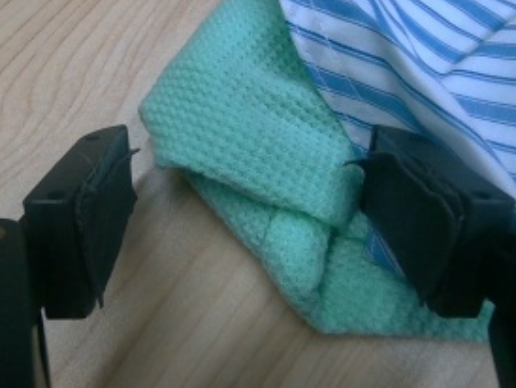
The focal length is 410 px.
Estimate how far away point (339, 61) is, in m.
0.09
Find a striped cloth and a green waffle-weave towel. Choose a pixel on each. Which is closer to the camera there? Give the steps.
Striped cloth: pixel (469, 40), depth ≈ 11.0 cm
Green waffle-weave towel: pixel (245, 134), depth ≈ 8.7 cm
Depths: 8.7 < 11.0
Closer: green waffle-weave towel
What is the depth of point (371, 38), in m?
0.09
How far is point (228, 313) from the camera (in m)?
0.10
